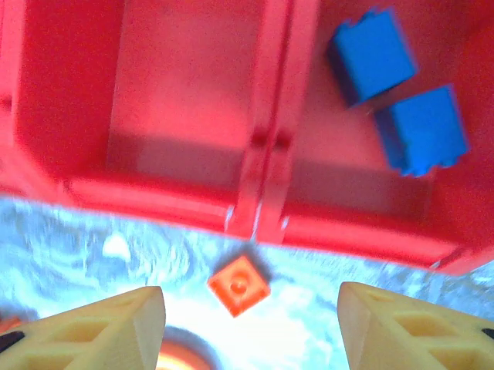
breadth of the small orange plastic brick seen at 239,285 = 3.3 cm
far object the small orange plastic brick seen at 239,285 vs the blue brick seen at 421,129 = The small orange plastic brick
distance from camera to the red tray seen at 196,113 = 20.3 cm
